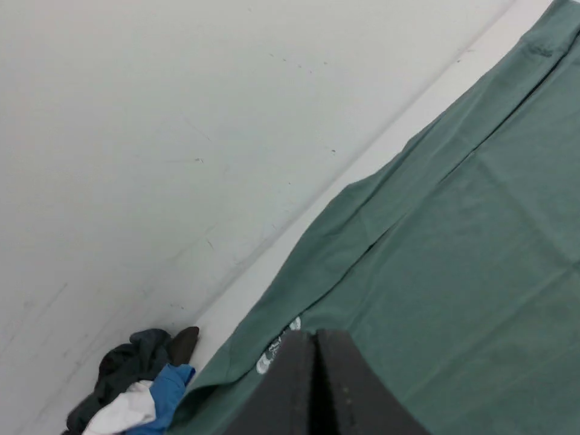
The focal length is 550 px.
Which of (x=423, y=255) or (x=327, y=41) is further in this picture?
(x=327, y=41)

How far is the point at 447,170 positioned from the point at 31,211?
57.9 cm

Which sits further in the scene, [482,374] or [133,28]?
[133,28]

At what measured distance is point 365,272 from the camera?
575 mm

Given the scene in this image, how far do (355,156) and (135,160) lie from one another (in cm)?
32.2

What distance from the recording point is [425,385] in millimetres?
394

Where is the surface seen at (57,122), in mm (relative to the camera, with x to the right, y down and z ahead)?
(-303, -124, 723)

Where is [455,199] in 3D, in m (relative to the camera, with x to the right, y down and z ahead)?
(0.159, -0.017, 0.524)

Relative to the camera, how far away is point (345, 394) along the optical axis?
0.284 feet

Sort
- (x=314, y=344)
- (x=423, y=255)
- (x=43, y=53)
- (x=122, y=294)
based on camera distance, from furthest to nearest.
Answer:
(x=122, y=294) → (x=43, y=53) → (x=423, y=255) → (x=314, y=344)

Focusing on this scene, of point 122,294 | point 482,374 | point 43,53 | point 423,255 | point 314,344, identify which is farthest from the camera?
point 122,294

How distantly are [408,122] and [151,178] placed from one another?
1.230 feet

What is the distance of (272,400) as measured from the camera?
85 mm

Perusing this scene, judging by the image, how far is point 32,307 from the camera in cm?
89.8

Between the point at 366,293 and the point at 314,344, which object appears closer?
the point at 314,344

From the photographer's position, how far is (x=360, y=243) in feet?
2.045

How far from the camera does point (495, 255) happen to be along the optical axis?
0.425 meters

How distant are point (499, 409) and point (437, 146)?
359 mm

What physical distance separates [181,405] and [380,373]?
0.367 metres

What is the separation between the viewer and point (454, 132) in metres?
0.601

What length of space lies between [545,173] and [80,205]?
62.5cm

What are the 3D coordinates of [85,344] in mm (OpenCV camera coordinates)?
(-359, 223, 969)

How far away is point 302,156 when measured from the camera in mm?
825
